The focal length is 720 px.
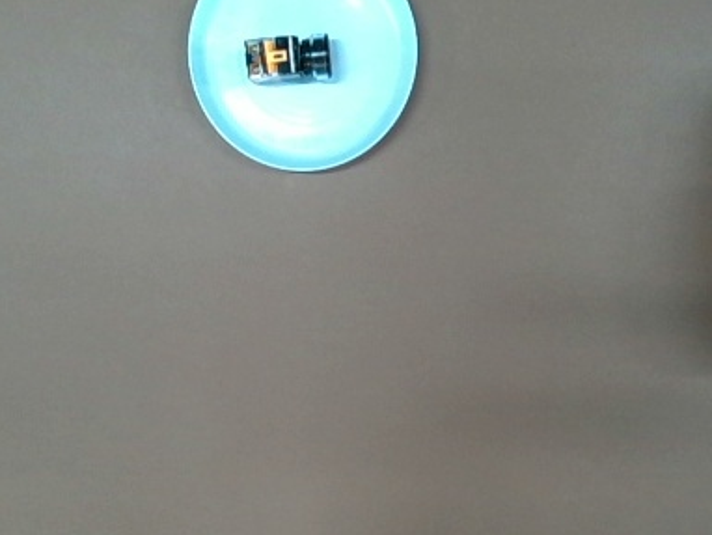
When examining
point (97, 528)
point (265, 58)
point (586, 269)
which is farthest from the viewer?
point (97, 528)

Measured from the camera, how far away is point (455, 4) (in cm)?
60.7

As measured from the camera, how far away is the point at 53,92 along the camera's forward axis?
63.0 cm

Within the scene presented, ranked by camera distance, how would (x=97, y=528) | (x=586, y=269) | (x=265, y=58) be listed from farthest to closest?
(x=97, y=528), (x=586, y=269), (x=265, y=58)

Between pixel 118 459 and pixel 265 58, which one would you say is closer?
pixel 265 58

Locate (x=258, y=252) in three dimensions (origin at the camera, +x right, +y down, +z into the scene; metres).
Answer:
(-0.085, -0.012, 0.634)

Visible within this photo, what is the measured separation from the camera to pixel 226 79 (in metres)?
0.615

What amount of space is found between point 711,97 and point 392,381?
355 millimetres

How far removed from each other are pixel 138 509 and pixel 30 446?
11.7cm

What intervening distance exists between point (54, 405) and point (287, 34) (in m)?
0.390

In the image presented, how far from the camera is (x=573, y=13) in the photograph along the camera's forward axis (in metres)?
0.603

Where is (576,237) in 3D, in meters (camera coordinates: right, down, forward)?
(0.189, -0.025, 0.619)

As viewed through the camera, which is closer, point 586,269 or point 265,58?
point 265,58

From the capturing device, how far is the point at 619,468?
0.636 metres

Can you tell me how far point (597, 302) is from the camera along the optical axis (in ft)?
2.045

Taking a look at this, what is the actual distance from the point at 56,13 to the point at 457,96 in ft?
1.120

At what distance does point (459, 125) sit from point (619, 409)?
0.285 metres

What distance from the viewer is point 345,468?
649 mm

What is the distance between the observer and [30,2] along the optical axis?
624mm

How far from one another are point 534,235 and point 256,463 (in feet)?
1.054

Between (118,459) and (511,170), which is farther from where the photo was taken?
(118,459)

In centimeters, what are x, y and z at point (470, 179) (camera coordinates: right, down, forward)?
(9.7, -7.3, 61.9)

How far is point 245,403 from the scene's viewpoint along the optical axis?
2.126ft
